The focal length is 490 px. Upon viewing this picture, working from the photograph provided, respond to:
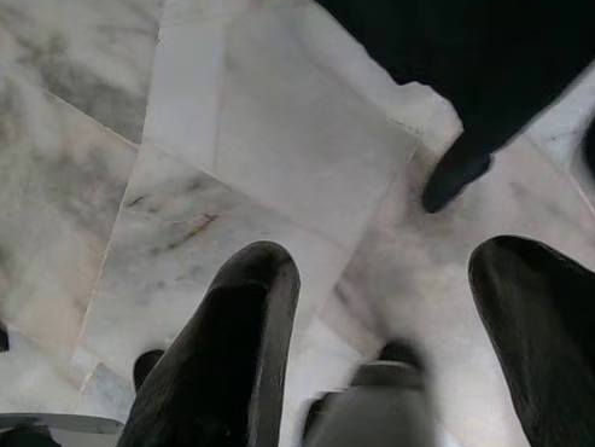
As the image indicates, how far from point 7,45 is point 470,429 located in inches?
35.79

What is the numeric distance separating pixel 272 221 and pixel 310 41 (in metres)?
0.26

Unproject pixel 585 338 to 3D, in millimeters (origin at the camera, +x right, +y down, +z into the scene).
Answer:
(39, 16, 64)

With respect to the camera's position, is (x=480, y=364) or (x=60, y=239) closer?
(x=480, y=364)

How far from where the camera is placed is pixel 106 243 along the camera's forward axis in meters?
0.72

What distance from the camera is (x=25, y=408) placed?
731mm

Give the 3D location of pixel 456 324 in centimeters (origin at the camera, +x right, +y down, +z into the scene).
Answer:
(20.4, 12.9, 61.4)

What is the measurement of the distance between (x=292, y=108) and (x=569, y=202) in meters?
0.38

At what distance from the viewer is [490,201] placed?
61.7 centimetres

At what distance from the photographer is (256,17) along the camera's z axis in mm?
703

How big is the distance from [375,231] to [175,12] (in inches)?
17.39

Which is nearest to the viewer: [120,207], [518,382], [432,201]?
[518,382]

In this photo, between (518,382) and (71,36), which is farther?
(71,36)

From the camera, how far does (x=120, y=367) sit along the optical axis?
70.2cm

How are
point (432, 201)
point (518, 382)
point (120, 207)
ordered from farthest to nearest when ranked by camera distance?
1. point (120, 207)
2. point (432, 201)
3. point (518, 382)

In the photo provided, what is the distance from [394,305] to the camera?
631 mm

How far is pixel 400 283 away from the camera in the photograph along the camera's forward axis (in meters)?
0.63

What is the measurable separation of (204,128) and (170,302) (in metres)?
0.25

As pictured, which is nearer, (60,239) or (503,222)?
(503,222)

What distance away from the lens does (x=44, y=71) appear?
0.78m

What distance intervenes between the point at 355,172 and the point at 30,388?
0.58 metres

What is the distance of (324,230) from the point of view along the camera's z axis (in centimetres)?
65.7

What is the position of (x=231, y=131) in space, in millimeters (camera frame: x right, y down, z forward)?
(-94, -130, 696)
